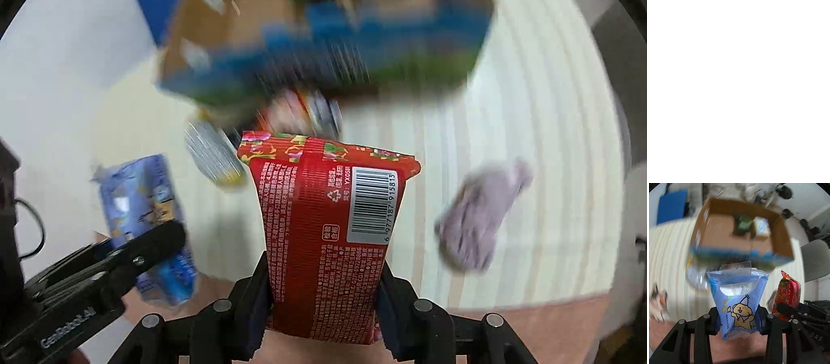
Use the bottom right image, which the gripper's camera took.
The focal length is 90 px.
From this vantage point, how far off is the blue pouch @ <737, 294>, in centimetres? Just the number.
9.1
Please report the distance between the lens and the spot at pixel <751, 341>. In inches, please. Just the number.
10.6
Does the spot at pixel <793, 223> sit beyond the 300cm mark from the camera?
no
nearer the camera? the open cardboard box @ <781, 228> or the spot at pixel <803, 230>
open cardboard box @ <781, 228>
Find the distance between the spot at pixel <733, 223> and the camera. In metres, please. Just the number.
0.328
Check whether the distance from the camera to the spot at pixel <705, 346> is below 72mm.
yes
